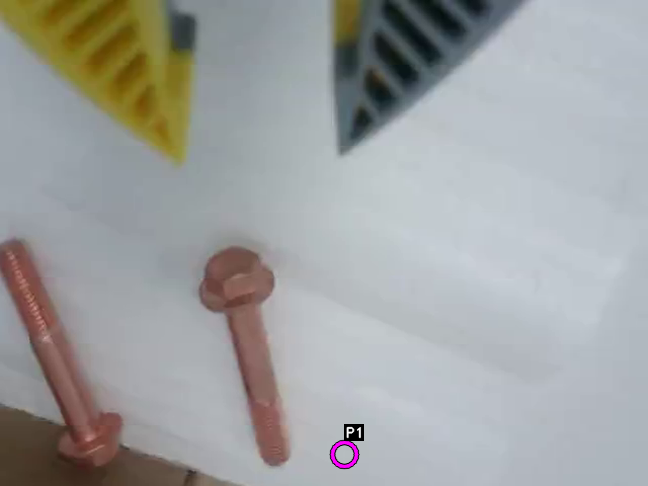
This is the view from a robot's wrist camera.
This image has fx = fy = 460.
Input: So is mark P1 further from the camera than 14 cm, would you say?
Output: Yep.
